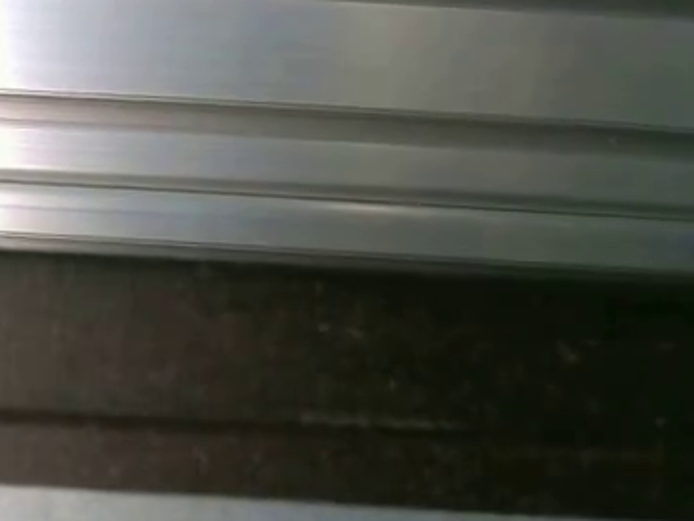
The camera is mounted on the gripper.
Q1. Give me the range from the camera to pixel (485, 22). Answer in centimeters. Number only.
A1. 21.3

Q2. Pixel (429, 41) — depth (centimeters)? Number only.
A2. 21.1

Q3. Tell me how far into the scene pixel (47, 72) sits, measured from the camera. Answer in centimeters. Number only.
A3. 20.3

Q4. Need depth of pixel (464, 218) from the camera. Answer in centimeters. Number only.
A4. 21.2

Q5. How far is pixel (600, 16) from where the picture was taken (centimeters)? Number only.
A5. 21.5

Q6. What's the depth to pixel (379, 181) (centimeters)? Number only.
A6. 21.1

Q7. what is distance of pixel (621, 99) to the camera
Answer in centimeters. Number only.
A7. 21.4

